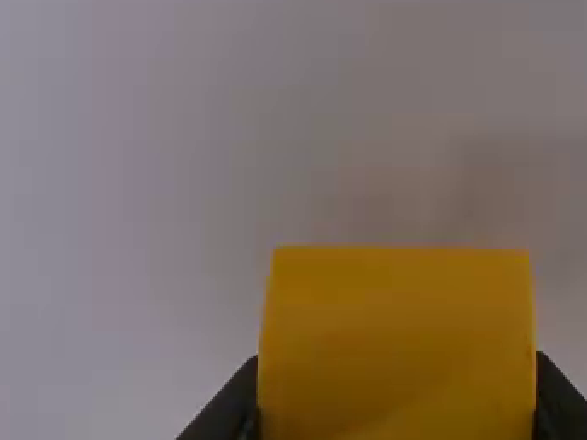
Operator: What two moves in the plane perpendicular to the gripper's axis would put the TCP in line with the small yellow plastic block at x=398, y=326? In mm, please.
Robot: 0 mm left, 21 mm up
Operator: Report the depth value at the small yellow plastic block at x=398, y=326. In mm, please.
Robot: Roughly 77 mm
